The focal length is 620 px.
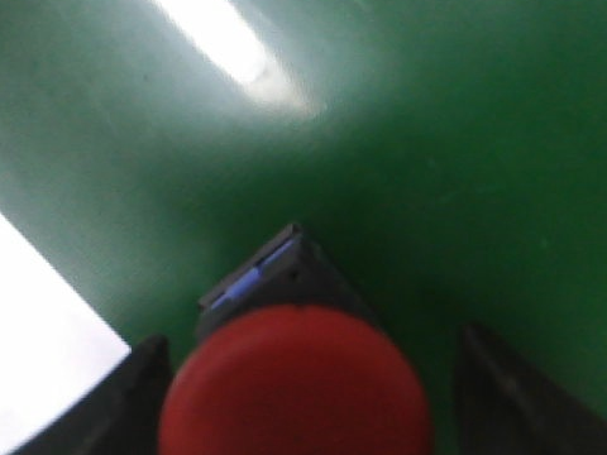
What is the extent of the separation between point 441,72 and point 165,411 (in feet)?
0.337

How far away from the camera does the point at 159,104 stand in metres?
0.151

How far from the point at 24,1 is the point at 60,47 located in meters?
0.013

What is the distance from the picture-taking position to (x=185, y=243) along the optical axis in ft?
0.512

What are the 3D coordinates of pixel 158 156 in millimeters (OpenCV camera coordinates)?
(-36, -18, 153)

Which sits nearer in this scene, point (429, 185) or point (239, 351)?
point (239, 351)

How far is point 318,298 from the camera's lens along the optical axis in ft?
0.393

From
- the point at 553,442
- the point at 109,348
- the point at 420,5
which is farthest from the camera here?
the point at 109,348

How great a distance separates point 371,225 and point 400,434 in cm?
6.9

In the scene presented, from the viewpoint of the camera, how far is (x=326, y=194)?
154 millimetres

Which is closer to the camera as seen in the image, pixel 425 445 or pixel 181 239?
pixel 425 445

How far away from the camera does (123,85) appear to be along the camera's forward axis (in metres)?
0.151

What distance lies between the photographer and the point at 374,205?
155mm

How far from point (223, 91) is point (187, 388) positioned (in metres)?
0.081

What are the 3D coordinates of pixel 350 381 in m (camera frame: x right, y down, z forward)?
(0.007, 0.023, 0.094)

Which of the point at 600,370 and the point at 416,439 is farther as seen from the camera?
the point at 600,370

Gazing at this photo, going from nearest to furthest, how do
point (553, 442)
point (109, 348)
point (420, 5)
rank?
point (553, 442), point (420, 5), point (109, 348)

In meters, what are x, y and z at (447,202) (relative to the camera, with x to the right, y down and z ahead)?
(0.036, -0.006, 0.155)

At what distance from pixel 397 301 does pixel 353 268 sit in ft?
0.047

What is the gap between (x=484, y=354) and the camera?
100 millimetres

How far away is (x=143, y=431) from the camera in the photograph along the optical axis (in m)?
0.087

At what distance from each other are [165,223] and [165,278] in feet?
0.046

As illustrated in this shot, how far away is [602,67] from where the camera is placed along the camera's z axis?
0.150 m
